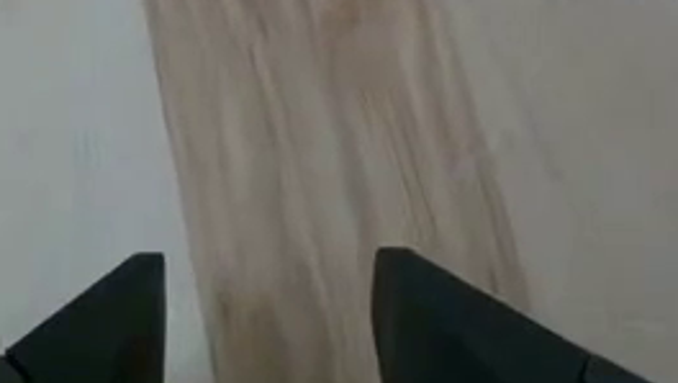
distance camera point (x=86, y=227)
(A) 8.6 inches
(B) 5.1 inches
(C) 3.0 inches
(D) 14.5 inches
(B)
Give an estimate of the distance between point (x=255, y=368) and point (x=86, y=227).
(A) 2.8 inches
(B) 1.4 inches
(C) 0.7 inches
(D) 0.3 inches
(B)
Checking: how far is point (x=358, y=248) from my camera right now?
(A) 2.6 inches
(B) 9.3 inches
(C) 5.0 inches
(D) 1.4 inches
(C)
